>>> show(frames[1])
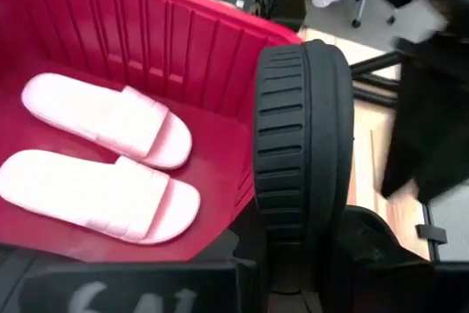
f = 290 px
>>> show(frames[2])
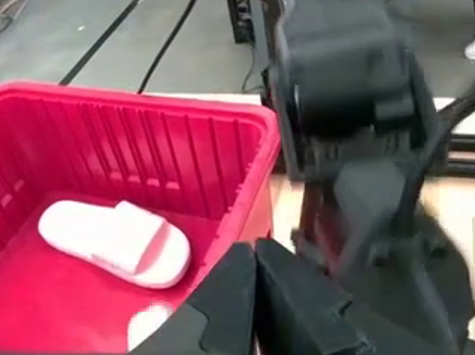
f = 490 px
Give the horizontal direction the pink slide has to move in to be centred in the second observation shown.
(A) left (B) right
(B)
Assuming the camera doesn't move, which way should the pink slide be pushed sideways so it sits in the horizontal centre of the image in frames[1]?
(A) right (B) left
(A)
